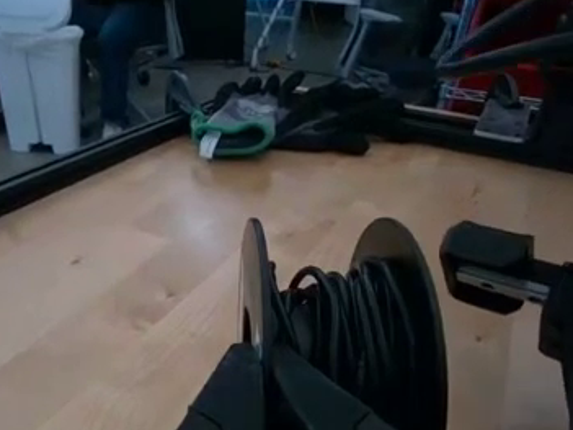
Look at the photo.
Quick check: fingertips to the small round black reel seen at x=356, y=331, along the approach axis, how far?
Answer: Looking down the gripper's axis, the fingertips are behind the small round black reel seen at x=356, y=331 by 20 millimetres.
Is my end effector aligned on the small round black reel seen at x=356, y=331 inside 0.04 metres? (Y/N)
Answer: Y
